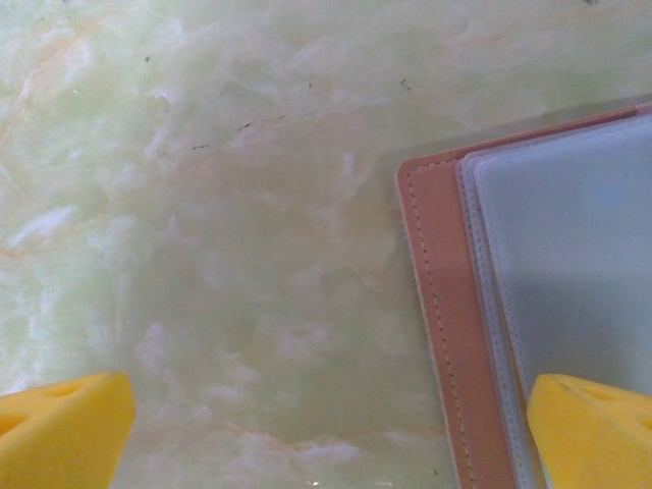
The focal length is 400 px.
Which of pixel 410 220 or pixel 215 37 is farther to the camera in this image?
pixel 215 37

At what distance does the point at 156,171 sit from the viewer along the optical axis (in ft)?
0.437

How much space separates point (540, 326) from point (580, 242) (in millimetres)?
22

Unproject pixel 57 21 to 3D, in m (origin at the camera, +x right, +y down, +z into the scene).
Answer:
(-0.101, -0.084, 0.150)

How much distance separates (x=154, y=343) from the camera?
12.7 centimetres

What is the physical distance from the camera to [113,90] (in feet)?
0.462

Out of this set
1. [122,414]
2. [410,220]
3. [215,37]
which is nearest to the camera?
[122,414]

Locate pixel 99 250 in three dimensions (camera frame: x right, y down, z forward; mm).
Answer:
(-77, 2, 135)

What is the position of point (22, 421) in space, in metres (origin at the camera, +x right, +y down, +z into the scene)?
(-0.053, 0.031, 0.069)

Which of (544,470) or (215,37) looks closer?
(544,470)

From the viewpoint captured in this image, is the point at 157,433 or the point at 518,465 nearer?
the point at 518,465

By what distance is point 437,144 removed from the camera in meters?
0.114

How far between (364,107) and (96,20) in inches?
4.24

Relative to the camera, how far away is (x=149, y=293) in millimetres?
129

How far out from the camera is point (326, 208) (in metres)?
0.119

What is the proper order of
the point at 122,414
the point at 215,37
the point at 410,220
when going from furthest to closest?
the point at 215,37 → the point at 410,220 → the point at 122,414

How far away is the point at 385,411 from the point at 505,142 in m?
0.081

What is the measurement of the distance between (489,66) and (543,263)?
58mm

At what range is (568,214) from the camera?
0.316 feet

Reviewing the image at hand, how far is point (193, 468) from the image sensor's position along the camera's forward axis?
0.392 ft

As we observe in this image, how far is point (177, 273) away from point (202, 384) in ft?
0.116

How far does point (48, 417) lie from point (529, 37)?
144 mm

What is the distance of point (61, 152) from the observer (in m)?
0.143
